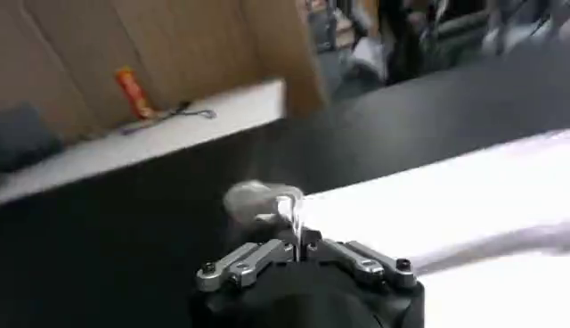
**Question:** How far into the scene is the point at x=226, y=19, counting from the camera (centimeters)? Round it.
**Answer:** The point at x=226, y=19 sits about 129 centimeters away.

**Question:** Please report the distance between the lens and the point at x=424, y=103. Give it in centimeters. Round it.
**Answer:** Approximately 49 centimeters.

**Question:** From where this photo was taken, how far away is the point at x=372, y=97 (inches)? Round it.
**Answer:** The depth is 23 inches.

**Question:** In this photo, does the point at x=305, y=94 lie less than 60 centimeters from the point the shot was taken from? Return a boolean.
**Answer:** False

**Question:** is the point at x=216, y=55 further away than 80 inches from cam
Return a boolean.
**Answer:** False

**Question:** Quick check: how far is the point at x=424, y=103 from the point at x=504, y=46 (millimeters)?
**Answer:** 2389 millimeters or so.

